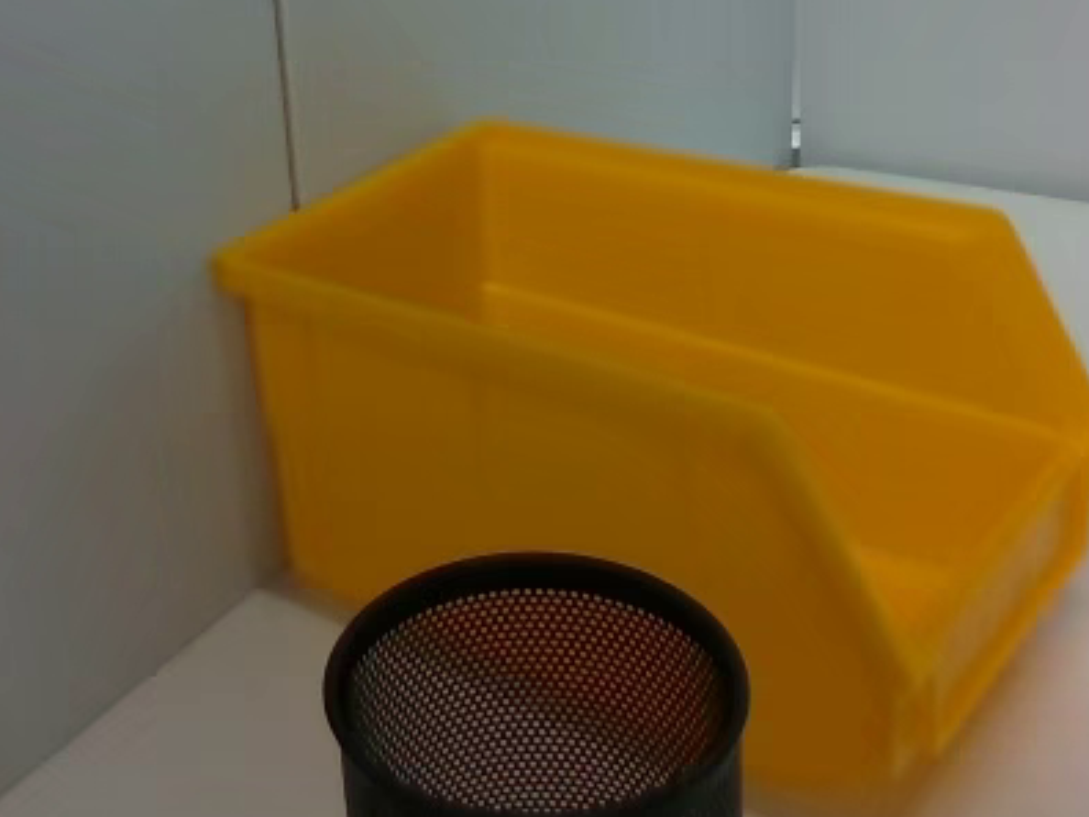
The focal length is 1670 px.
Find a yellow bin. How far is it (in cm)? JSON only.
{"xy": [617, 427], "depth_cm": 41.4}
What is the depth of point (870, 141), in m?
0.83
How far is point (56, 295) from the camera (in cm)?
44.8
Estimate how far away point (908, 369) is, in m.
0.49
